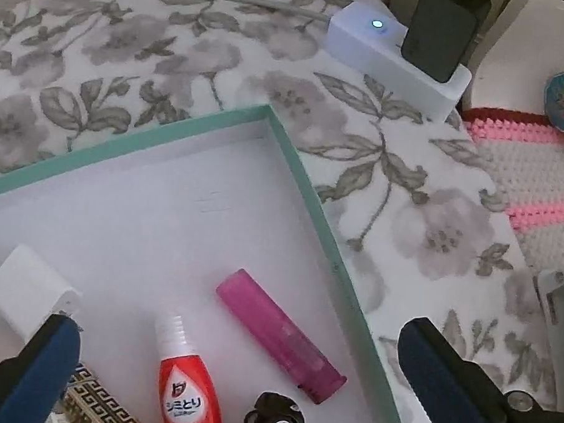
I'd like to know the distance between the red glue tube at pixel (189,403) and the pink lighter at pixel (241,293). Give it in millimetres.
62
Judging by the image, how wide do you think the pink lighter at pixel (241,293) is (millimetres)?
19
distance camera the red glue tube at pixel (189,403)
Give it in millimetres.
158
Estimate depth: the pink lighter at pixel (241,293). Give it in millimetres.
192
